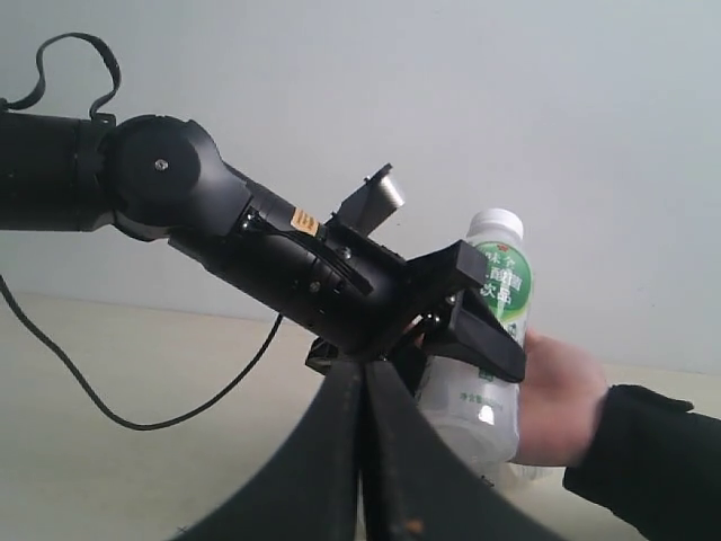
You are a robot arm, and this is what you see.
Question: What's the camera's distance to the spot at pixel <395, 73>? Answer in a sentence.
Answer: Its depth is about 0.630 m.

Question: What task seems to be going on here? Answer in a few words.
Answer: Passing a bottle between robot and person

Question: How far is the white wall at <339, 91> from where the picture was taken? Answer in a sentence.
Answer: It's roughly 0.658 m from the lens.

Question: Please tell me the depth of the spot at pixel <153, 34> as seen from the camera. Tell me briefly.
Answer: Roughly 0.715 m from the viewpoint.

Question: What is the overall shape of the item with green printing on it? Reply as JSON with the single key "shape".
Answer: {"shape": "cylindrical"}

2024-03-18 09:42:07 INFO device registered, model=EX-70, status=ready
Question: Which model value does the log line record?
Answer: The log line records the model as EX-70.

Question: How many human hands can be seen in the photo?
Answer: There is one human hand in view.

